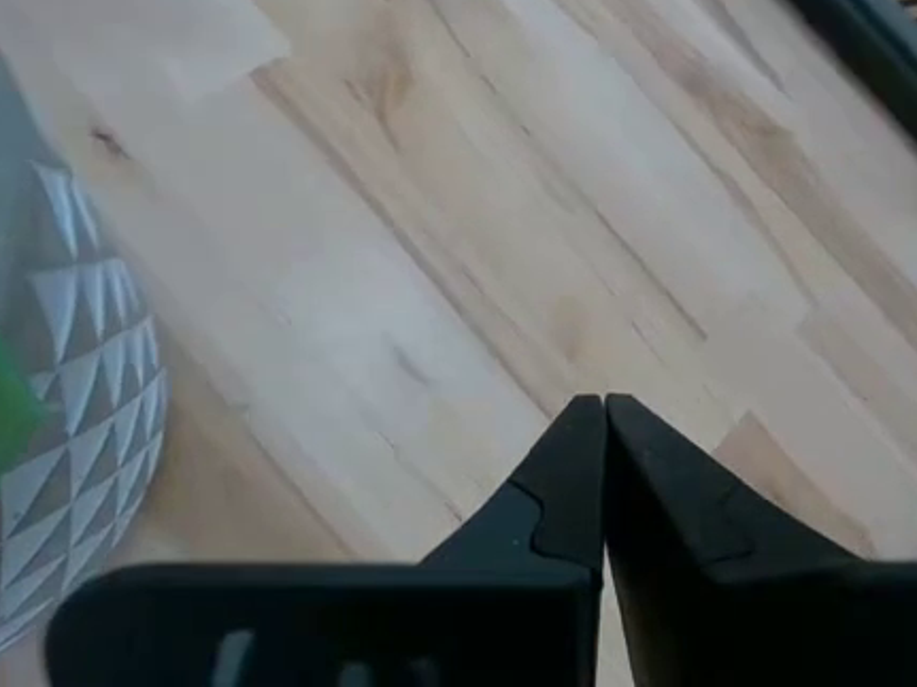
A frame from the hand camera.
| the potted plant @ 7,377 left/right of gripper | Left. |
